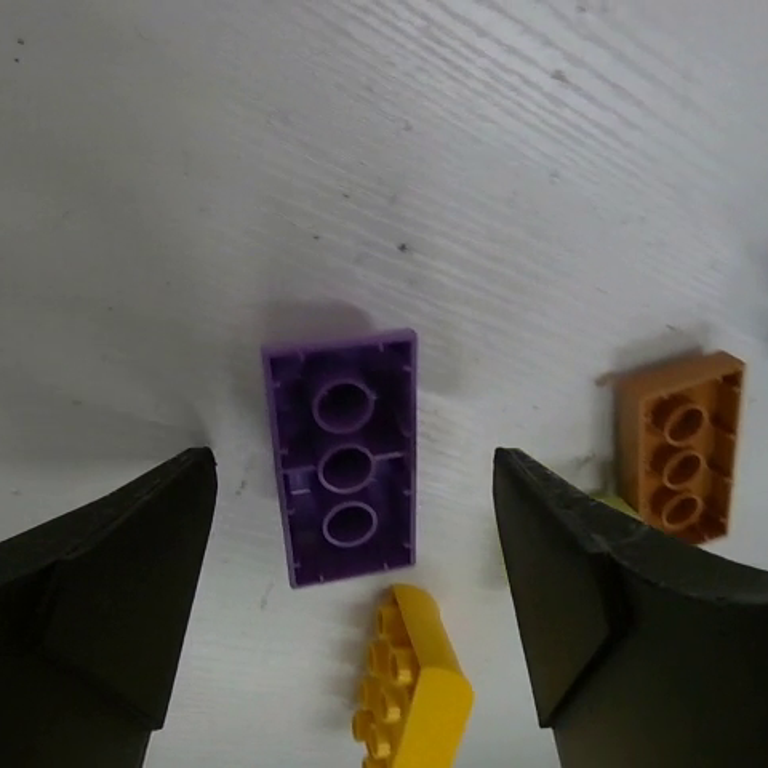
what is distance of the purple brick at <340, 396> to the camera Approximately 136 mm.
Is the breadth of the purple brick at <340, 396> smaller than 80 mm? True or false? True.
